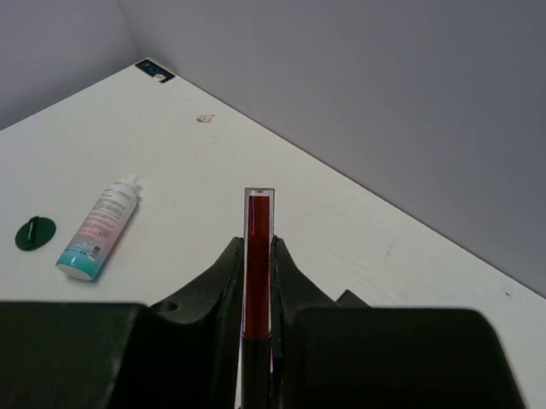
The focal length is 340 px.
Question: How big is the depth gap between pixel (x=354, y=118) and pixel (x=455, y=53)?
A. 560 mm
B. 131 mm
C. 271 mm
Answer: B

Question: Camera distance of pixel (x=356, y=131)?
A. 420 mm
B. 764 mm
C. 1388 mm
D. 231 mm
Answer: A

Question: How much distance separates the camera from pixel (x=350, y=73)?
A. 149 mm
B. 235 mm
C. 372 mm
Answer: C

Question: Give me the depth of pixel (x=169, y=47).
A. 1038 mm
B. 636 mm
Answer: B

Question: Please verify whether the lens is less than 200 mm from pixel (x=483, y=244).
A. Yes
B. No
Answer: B

